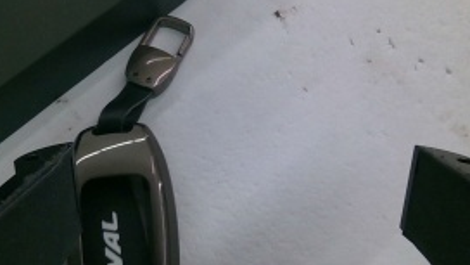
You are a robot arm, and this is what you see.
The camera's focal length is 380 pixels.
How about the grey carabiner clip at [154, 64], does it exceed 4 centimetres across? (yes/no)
No
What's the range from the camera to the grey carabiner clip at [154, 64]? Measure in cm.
17
